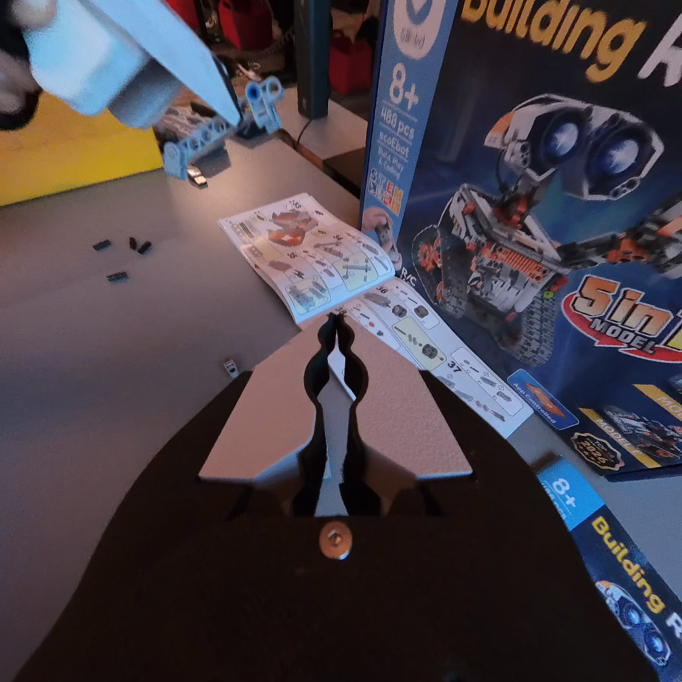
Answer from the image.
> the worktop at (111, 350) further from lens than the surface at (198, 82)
Yes.
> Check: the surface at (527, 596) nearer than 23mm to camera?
No.
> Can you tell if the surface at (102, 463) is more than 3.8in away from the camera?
Yes.
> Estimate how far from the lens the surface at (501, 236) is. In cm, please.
Its depth is about 19.2cm.
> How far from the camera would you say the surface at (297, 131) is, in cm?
49.1cm from the camera.
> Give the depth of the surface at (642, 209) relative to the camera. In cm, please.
I'd say 13.1cm.
